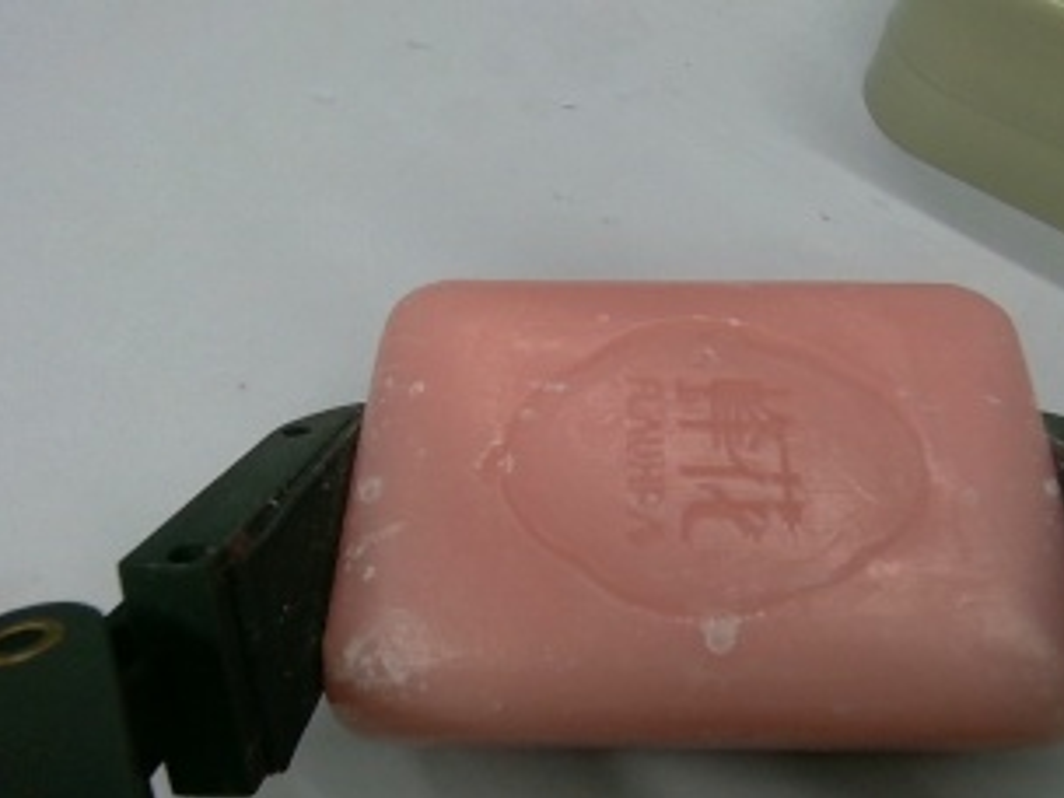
In the real world, how wide is the soap bar? In centimetres, please. Digits only. -> 4.7
how long the soap bar in real life
In centimetres, please. Digits only. -> 7.1
I want to know how far the soap bar is from the camera. In centimetres, please. Digits only. -> 7.1
